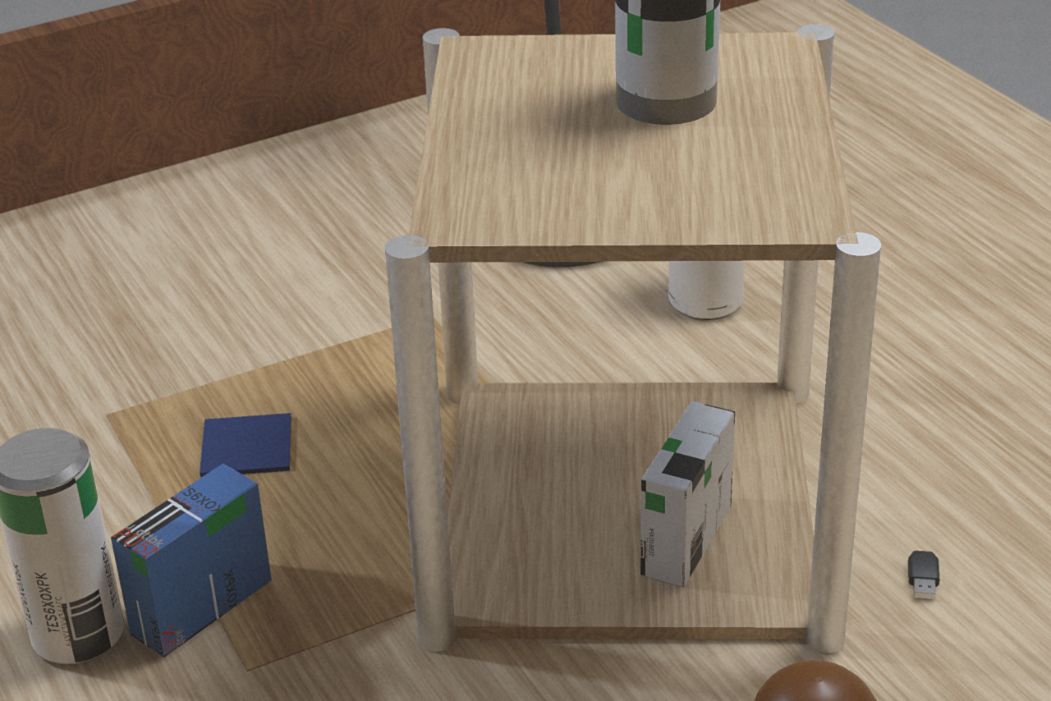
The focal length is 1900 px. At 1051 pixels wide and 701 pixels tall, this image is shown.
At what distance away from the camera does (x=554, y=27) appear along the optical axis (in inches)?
53.21

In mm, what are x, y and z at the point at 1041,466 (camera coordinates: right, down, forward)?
(324, 73, 1192)

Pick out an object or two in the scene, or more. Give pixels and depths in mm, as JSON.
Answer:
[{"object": "plug", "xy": [924, 574], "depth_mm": 1102}, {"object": "box", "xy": [686, 493], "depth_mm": 1054}]

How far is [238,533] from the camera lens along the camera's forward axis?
1083 millimetres

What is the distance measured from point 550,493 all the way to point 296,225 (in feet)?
1.288

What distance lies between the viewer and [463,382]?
1.251 m

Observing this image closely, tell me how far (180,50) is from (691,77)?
60.9 centimetres

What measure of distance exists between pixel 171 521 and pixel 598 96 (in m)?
0.335

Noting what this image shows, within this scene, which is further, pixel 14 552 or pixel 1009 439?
pixel 1009 439

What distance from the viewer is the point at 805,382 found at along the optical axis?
1244 mm

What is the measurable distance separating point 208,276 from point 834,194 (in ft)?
1.943

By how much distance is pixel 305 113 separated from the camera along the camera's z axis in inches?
62.09

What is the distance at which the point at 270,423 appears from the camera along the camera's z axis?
4.082 ft

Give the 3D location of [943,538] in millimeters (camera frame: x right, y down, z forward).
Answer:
(251, 113, 1139)

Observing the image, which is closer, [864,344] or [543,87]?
[864,344]

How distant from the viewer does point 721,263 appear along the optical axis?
4.280 feet

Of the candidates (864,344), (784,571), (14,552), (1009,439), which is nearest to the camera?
(864,344)

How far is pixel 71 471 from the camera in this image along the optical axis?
1004 mm
